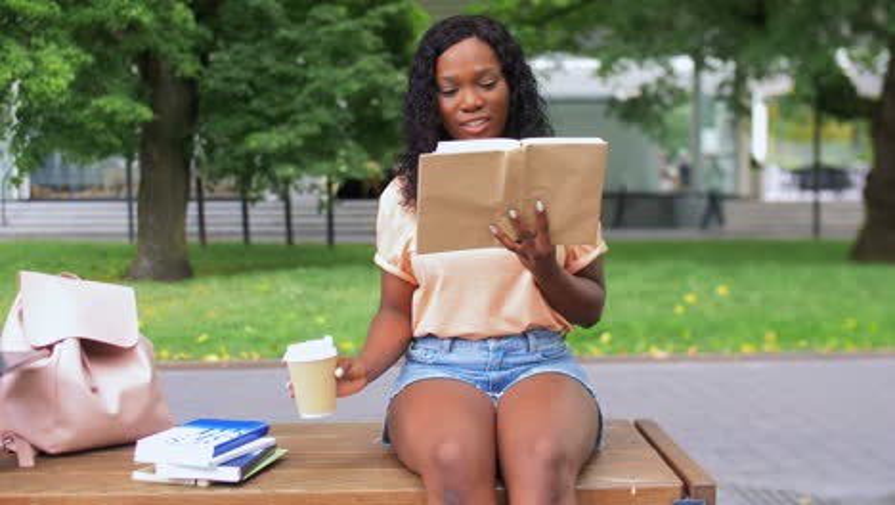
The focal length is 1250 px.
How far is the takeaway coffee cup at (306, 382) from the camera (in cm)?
292.8
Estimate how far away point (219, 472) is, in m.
2.879
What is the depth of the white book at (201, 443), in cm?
291.4
